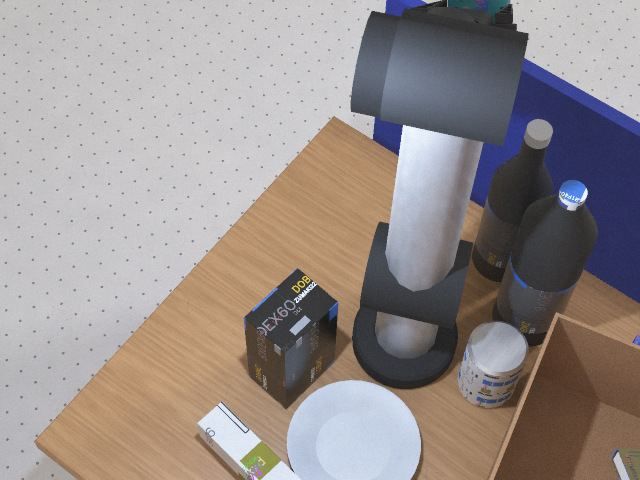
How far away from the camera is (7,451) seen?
215.7cm

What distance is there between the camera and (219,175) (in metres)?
2.477

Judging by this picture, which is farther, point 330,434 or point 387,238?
point 330,434

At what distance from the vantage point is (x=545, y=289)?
53.61 inches

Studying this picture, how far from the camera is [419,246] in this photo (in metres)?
1.209

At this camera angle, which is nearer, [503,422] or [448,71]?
[448,71]

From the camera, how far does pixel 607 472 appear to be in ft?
4.638

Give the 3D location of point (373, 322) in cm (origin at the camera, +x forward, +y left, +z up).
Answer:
(147.6, -6.9, -10.7)

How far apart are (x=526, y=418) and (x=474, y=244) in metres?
0.248

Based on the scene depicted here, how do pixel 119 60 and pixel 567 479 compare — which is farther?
pixel 119 60

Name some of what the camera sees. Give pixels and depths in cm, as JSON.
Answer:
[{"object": "bottle", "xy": [546, 261], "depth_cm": 130.9}, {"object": "box", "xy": [291, 337], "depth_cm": 131.1}]

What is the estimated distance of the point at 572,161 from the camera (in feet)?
5.364

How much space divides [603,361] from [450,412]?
8.10 inches

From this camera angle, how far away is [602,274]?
1794 mm

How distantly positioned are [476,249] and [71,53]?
1.427 meters

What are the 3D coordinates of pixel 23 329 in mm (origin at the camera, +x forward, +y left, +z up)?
(2285, 594, -179)

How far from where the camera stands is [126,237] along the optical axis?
2395 mm

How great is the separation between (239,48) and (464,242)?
1.451 metres
